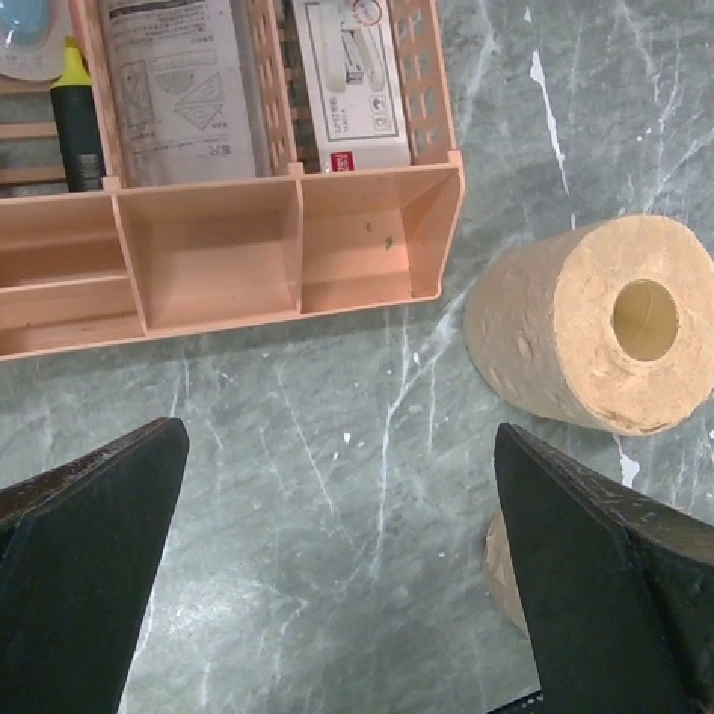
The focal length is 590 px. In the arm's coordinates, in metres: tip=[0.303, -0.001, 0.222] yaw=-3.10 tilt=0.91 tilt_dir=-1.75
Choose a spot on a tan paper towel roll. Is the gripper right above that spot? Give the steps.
Tan paper towel roll: at (598, 325)
Going straight down, the gripper lands at: (273, 401)
Error right in the image ≈ 0.149 m
Error up in the image ≈ 0.040 m
Image right, in the arm's axes = (cos(yaw), sin(yaw)) = (cos(-3.10), sin(-3.10)) = (-0.999, -0.042)
Image up, in the arm's axes = (-sin(yaw), cos(yaw)) = (0.042, -0.999)
Move = error right · image right + error up · image up = 0.149 · (-0.999, -0.042) + 0.040 · (0.042, -0.999) = (-0.147, -0.046) m
Target = tip + move = (0.303, -0.001) + (-0.147, -0.046) = (0.156, -0.047) m
Distance to move = √((-0.147)² + (-0.046)²) = 0.154 m
Lined up (within 0.02 m)? 0.154 ≥ 0.02, so no
